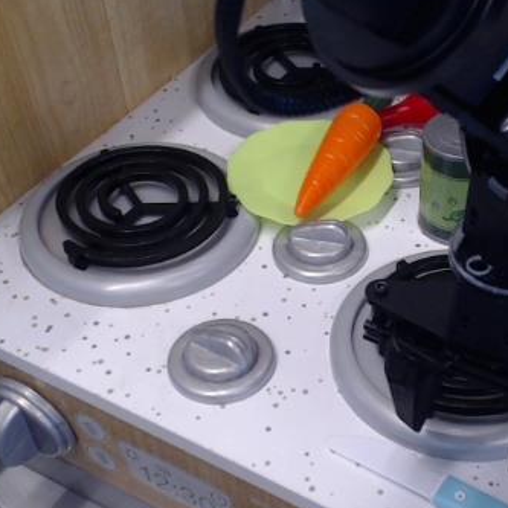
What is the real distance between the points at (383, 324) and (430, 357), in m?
0.023
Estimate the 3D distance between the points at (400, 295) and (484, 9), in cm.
17.9
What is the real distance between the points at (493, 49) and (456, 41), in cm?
3.2
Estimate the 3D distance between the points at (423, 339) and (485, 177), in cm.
9.6
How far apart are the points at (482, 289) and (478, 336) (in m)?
0.036
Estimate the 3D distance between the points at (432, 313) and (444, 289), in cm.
1.3
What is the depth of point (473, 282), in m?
0.301
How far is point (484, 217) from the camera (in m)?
0.294
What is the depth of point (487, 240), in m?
0.298
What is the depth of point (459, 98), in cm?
22.1
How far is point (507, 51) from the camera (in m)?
0.218
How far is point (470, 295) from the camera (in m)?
0.318
